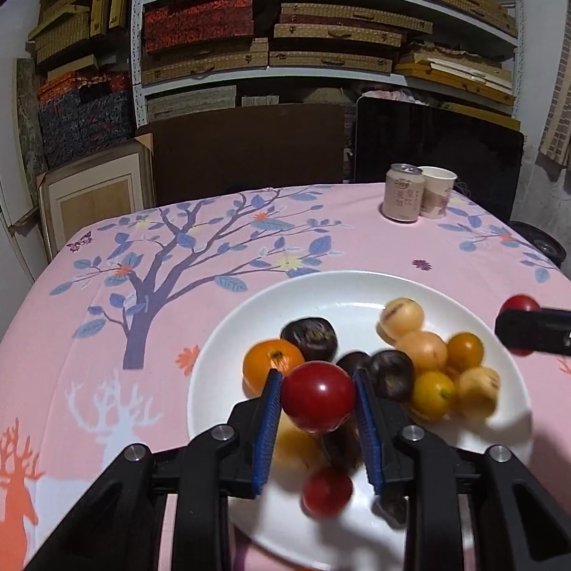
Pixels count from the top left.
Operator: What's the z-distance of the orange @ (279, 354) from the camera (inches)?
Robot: ~7.7 in
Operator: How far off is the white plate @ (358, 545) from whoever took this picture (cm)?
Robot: ~12.7 cm
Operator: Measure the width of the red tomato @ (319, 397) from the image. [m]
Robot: ~0.030 m
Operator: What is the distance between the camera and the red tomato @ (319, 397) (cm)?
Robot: ~10.7 cm
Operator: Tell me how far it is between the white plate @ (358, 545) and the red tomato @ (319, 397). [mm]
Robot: ~110 mm
